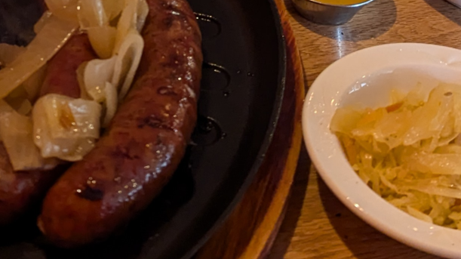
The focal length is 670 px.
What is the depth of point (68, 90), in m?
0.338
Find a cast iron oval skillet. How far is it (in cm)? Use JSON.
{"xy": [182, 204], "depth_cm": 33.5}
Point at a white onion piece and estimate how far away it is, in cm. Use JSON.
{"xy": [27, 62], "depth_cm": 35.6}
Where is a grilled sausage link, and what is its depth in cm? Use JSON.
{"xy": [136, 126], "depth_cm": 31.7}
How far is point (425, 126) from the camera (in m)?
0.333
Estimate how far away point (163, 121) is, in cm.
32.0
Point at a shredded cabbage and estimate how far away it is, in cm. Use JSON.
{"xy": [450, 157], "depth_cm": 32.9}
